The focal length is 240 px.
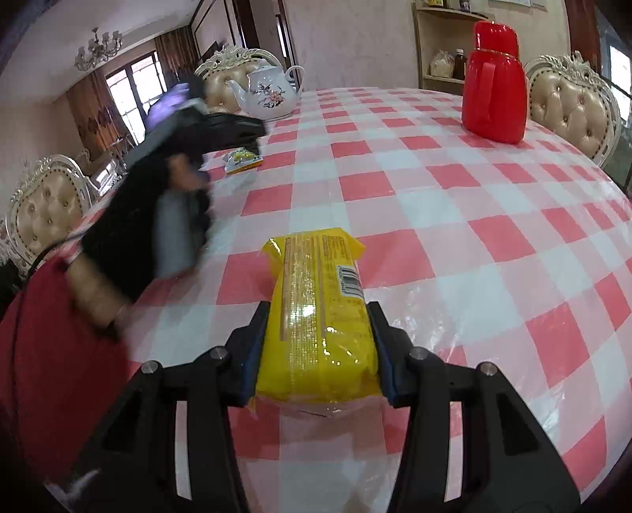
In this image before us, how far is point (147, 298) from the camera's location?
186 millimetres

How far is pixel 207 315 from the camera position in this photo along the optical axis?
6.55 inches

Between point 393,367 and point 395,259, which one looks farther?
point 395,259

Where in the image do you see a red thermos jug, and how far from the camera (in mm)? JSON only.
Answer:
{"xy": [494, 79], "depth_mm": 236}

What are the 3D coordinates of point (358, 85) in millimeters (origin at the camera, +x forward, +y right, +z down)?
(1109, 206, -878)

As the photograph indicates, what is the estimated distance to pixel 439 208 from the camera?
213 mm

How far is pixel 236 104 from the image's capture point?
1.024m

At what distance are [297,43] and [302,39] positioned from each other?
6.9 centimetres

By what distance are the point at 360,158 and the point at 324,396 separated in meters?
0.290

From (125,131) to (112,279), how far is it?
5007 millimetres

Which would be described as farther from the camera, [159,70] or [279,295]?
[159,70]

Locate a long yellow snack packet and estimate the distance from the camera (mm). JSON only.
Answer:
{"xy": [312, 272], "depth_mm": 119}

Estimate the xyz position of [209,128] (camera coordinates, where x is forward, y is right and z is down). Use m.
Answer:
(0.171, -0.092, -0.099)

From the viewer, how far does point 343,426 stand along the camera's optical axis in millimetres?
102

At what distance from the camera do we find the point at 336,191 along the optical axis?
0.841 ft

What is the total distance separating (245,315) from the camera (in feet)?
0.533

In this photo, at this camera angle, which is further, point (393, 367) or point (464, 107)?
point (464, 107)

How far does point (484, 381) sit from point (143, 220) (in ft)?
0.685

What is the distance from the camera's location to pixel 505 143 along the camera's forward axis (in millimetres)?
309
